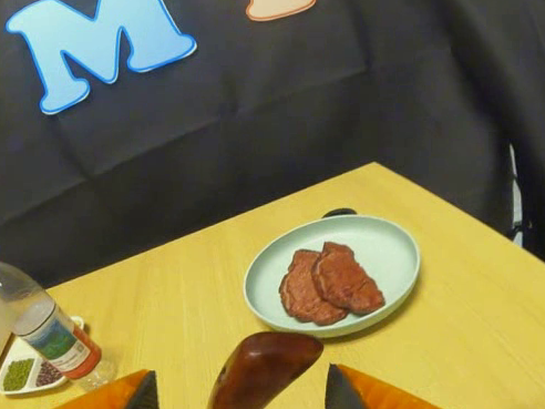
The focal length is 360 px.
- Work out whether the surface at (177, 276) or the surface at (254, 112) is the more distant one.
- the surface at (254, 112)
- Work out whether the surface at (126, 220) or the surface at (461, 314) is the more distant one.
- the surface at (126, 220)
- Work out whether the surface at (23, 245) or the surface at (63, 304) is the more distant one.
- the surface at (23, 245)
